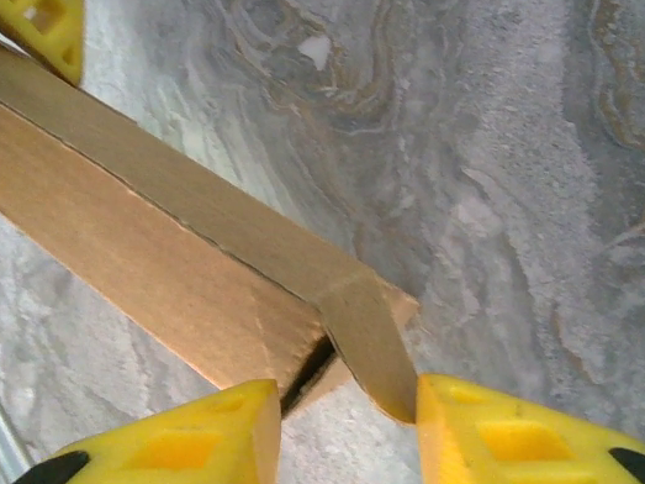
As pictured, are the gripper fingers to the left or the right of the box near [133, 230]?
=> right
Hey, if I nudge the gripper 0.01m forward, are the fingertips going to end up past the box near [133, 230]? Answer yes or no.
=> No.
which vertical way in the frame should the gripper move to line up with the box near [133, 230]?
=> up
